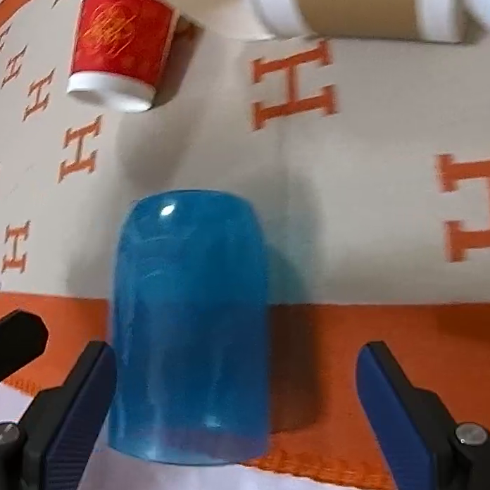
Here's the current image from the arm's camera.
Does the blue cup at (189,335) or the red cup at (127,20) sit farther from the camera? The red cup, I'd say.
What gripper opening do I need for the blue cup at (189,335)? It measures about 2.2 inches.
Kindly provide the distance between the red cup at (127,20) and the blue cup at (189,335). It comes to 6.8 inches.
